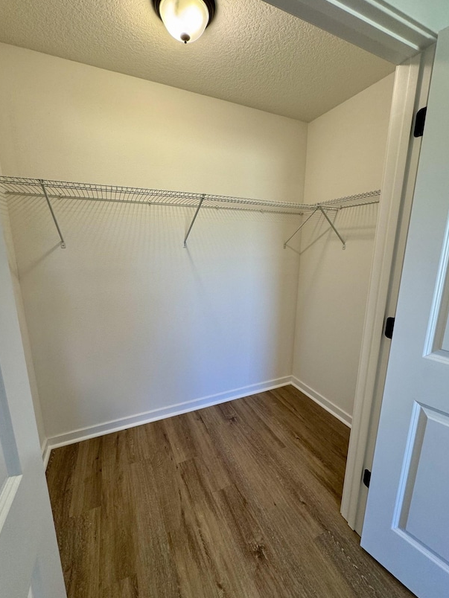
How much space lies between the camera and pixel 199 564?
3.84 feet

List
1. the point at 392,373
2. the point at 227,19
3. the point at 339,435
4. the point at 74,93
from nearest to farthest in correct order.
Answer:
the point at 392,373, the point at 227,19, the point at 74,93, the point at 339,435

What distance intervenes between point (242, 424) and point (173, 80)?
8.39ft

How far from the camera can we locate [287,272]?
8.02 ft

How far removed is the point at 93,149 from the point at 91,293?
938 mm

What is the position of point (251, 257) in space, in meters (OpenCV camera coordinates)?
(0.24, -0.36, 2.24)

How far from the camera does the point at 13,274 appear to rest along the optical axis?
1518 mm

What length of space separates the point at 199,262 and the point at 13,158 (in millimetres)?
1277

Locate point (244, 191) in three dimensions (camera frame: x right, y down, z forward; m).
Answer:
(0.17, -0.89, 2.12)

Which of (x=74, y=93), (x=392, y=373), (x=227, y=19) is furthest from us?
(x=74, y=93)

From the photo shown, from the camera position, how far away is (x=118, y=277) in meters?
1.84

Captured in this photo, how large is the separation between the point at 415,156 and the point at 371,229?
0.92m

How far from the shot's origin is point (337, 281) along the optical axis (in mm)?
2087

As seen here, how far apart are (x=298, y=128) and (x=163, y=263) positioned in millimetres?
1667

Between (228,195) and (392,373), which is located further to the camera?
(228,195)

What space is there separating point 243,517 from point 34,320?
1722mm

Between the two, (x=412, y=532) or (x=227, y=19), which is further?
(x=227, y=19)

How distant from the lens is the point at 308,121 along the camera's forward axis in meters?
2.22

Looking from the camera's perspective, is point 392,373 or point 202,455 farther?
point 202,455

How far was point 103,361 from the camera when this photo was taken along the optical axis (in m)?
1.90

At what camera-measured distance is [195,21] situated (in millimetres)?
1149

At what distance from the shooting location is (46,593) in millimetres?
601

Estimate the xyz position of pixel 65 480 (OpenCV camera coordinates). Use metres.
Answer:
(-0.99, 1.13, 1.59)
